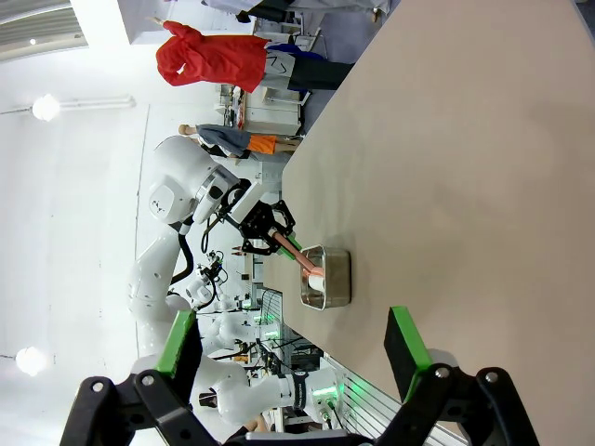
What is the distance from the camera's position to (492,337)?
274mm

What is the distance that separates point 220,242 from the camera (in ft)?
16.64

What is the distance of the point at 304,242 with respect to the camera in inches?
37.42

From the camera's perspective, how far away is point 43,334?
12.982 ft

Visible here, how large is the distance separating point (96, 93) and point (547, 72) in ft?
19.46

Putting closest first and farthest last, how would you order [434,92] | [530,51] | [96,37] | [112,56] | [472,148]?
1. [530,51]
2. [472,148]
3. [434,92]
4. [96,37]
5. [112,56]

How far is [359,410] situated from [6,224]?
19.020 ft

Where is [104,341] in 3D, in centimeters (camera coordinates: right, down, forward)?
(-290.9, 169.2, 429.0)

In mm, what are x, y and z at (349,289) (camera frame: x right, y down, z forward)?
(94, 112, 614)

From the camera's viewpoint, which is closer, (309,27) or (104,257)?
(309,27)

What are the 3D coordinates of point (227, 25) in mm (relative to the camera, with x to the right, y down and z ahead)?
(-943, -2691, 3844)

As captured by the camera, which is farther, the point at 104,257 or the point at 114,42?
the point at 104,257

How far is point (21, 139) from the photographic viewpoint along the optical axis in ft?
13.68

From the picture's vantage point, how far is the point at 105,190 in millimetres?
4593

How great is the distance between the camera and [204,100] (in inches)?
205.93

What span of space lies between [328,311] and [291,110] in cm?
421.1

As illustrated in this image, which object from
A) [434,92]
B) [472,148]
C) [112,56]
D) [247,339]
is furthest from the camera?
[112,56]

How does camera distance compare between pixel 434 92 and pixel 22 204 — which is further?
pixel 22 204

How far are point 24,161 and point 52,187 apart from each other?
0.79 m

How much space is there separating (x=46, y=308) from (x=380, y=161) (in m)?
5.48

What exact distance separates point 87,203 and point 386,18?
469.6 centimetres

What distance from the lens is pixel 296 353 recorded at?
2.04 m

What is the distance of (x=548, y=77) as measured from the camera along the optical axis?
20.4 cm
